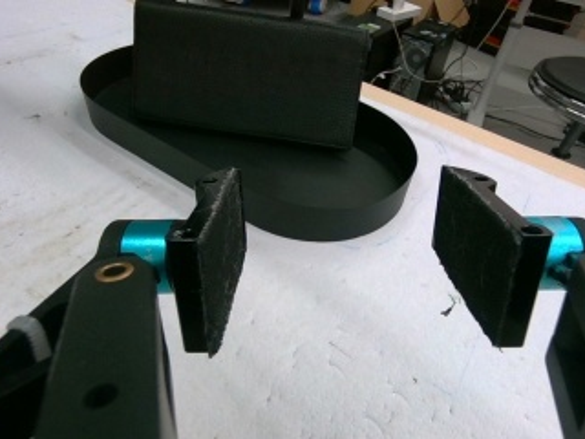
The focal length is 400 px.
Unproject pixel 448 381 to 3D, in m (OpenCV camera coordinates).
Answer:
(0.079, 0.082, 0.196)

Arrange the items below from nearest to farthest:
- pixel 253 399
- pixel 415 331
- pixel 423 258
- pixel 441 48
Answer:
pixel 253 399 < pixel 415 331 < pixel 423 258 < pixel 441 48

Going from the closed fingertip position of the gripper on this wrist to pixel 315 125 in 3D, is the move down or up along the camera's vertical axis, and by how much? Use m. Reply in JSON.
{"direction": "up", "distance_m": 0.085}

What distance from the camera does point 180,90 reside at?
32.4 cm

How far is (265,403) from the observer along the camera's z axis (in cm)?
18.2

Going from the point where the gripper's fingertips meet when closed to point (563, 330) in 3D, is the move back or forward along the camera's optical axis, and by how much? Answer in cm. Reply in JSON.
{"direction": "back", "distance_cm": 3.7}

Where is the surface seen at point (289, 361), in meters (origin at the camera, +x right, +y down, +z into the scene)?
(-0.001, 0.071, 0.197)

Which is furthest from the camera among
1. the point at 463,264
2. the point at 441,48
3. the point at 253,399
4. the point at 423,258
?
the point at 441,48

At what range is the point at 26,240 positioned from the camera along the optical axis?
23.9 centimetres

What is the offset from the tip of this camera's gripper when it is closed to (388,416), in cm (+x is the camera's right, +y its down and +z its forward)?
(3.1, 8.3, 7.0)

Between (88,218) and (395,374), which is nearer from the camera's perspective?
(395,374)

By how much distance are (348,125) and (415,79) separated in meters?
1.441

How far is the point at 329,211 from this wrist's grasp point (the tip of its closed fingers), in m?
0.128

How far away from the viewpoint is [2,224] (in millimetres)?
247

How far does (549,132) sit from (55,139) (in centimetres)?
197.4

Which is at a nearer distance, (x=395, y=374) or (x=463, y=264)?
(x=463, y=264)

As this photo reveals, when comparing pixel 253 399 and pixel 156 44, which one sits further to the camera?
pixel 156 44

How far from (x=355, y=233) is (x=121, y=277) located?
0.199 metres

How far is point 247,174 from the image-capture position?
303mm

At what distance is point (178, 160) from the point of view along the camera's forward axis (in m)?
0.274

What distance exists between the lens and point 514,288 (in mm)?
79

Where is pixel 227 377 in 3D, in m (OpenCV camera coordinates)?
(-0.031, 0.075, 0.189)

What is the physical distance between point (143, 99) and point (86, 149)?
0.060 metres

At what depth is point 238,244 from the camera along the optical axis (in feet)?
0.355

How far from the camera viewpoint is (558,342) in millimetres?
76

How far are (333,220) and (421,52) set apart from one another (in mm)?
1540

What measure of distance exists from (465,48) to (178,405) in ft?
8.516
